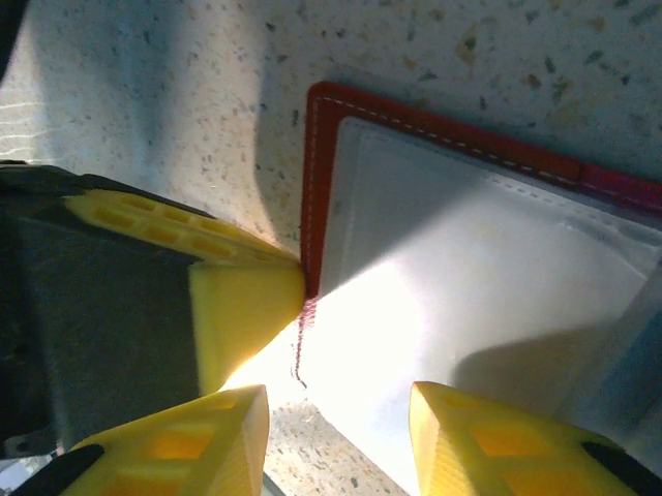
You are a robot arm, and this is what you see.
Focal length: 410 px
How far does the point at column 73, row 37 lie from the point of view of this shot, in cm?
17.3
how far is it the point at column 557, row 364 to the card holder located at column 445, row 257
I need it in cm.
2.8
From this vantage point, how far off is the card holder located at column 445, row 257, in cm?
8.2
Depth to the point at column 557, row 364, please. I need it in cm.
7.4
Let me know whether the point at column 186, row 78 is farther from the camera than 30 cm.
Nope.
Would the point at column 185, row 48 be farther from the viewpoint than the point at column 96, row 357?
Yep.
